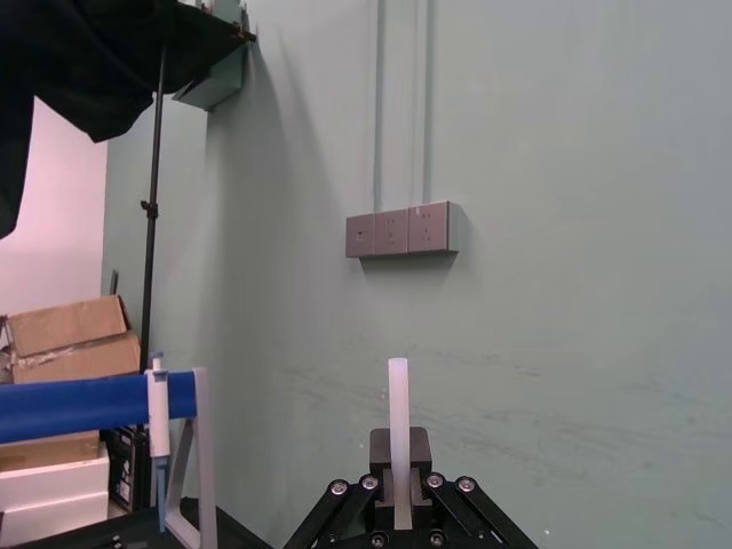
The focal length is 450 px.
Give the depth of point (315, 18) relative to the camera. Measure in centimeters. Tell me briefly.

From the lens, point (315, 18) is about 113.1 centimeters away.

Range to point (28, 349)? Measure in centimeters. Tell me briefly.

Along the camera's viewing axis, point (28, 349) is 152.7 centimeters out.

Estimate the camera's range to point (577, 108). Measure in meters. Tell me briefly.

From the viewpoint of this photo, point (577, 108) is 0.666 meters away.

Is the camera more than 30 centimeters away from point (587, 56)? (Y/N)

Y.

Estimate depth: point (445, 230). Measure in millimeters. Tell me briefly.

The camera sees point (445, 230) at a depth of 776 millimeters.

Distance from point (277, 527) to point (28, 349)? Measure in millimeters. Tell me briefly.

distance from point (28, 349) to point (277, 527) is roughly 1085 millimeters

